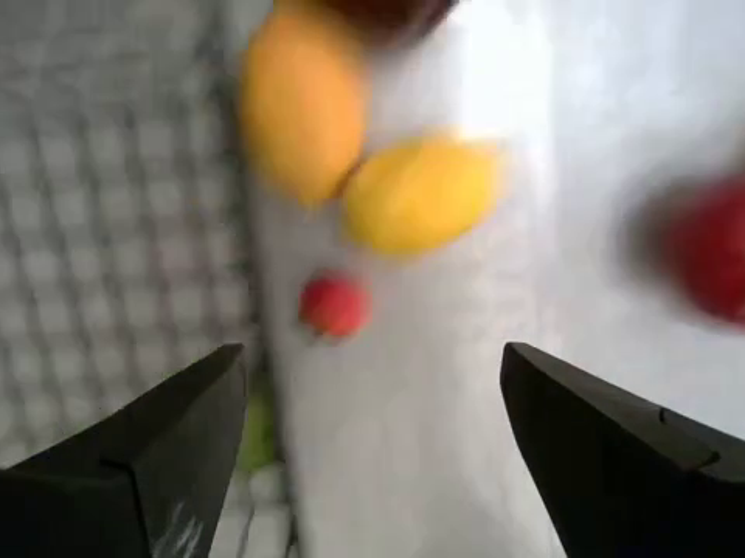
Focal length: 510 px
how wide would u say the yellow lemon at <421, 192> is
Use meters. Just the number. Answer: 0.05
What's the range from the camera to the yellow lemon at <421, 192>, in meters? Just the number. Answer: 0.20
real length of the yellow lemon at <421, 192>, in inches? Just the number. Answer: 3
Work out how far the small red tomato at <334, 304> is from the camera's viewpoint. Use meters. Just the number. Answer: 0.23
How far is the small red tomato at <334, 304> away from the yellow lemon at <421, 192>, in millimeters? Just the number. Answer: 64
